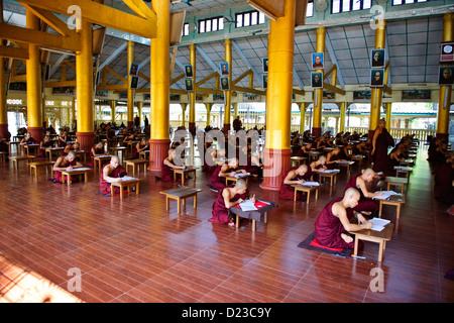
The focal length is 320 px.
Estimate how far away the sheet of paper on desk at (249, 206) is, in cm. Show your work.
Edge pixels: (239, 206), (254, 204)
Actual size ≈ 27.6 cm
Size in pixels = √((254 − 239)² + (206 − 204)²) = 15 px
Distance from the camera = focal length × actual size / size in pixels = 320 × 27.6 / 15 = 588.8 cm
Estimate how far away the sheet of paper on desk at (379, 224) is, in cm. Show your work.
Edge pixels: (368, 220), (388, 224)
Actual size ≈ 29.9 cm
Size in pixels = √((388 − 368)² + (224 − 220)²) = 20 px
Distance from the camera = focal length × actual size / size in pixels = 320 × 29.9 / 20 = 478.4 cm
